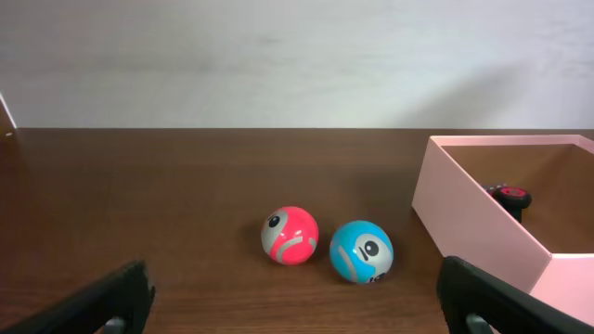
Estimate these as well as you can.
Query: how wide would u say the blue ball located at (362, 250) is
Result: Around 5.6 cm across.
